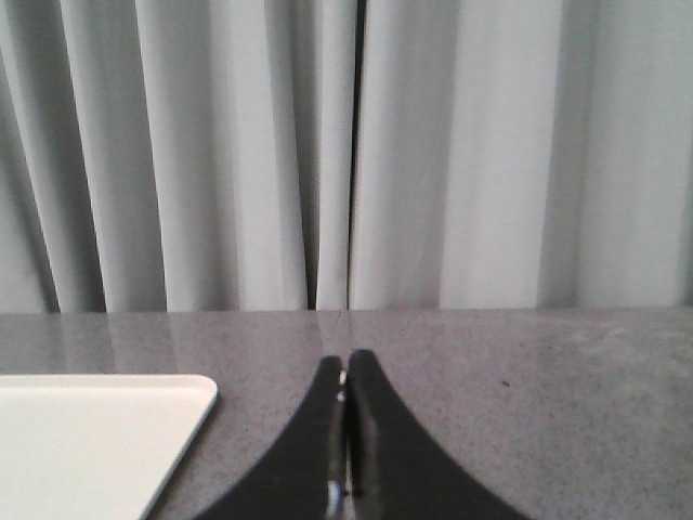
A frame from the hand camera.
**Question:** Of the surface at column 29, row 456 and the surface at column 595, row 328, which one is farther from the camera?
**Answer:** The surface at column 595, row 328.

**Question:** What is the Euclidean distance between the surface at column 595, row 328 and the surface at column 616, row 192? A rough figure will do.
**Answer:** 18 cm.

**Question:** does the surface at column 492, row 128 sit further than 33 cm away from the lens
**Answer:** Yes.

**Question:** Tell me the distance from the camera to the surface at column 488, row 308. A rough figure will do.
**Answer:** 70 cm.

